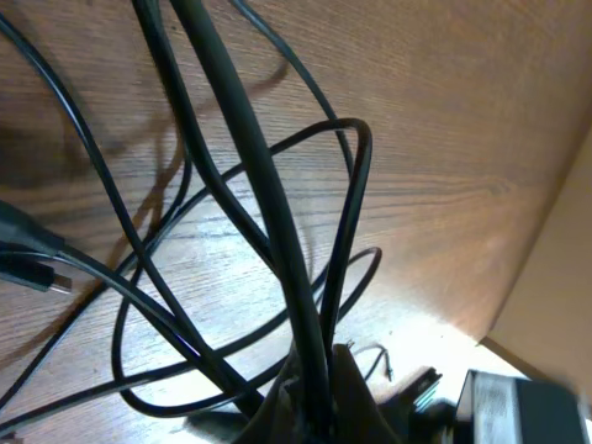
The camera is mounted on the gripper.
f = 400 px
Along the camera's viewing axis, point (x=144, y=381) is 20.3 cm out.
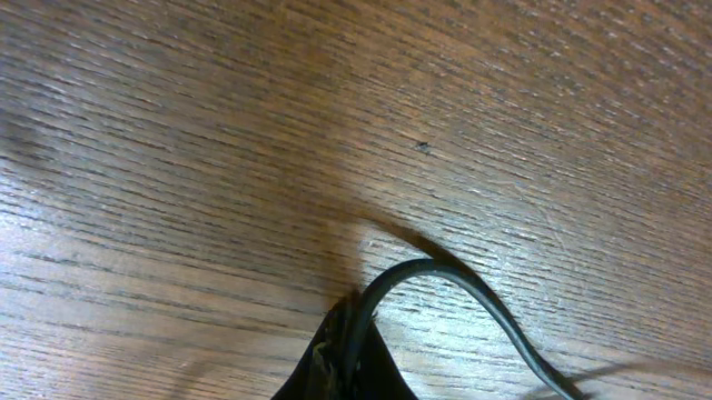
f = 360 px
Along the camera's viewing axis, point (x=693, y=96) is 7.4 cm out.
